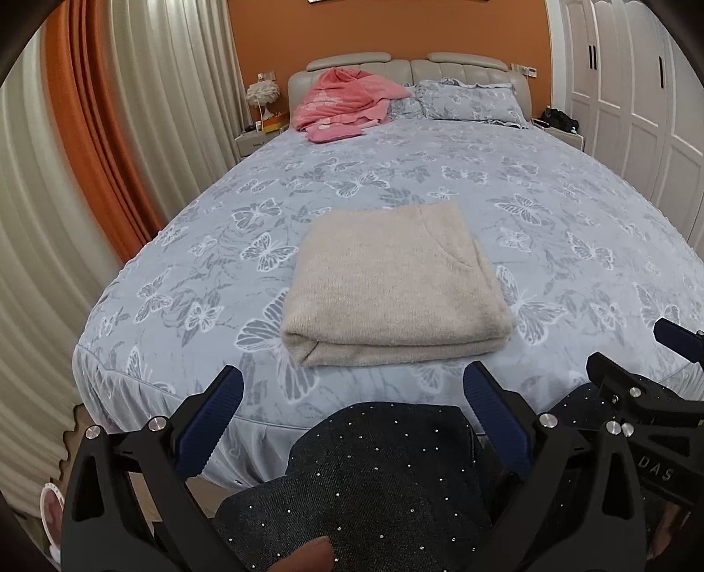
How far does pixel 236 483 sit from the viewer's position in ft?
1.078

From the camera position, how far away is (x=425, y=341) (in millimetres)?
243

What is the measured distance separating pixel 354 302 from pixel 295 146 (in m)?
1.040

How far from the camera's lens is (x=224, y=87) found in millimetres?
1578

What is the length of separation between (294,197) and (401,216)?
13.50 inches

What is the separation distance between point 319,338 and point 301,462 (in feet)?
0.393

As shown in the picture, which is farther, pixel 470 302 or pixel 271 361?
pixel 271 361

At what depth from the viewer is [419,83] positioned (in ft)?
4.414

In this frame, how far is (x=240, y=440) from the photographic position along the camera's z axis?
10.38 inches

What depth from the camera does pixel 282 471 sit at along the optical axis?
0.903ft

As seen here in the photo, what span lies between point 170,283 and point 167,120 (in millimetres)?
1382

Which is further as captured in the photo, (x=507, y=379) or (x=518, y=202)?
(x=518, y=202)

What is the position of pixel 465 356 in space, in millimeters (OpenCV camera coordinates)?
(123, 76, 266)

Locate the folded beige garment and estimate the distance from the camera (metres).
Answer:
[396,286], 0.264 metres

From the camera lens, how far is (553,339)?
0.254 m

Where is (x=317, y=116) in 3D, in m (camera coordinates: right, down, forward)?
(-0.188, -0.955, 1.301)

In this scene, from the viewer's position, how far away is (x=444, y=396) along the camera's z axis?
0.786ft

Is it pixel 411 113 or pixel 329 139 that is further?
pixel 411 113
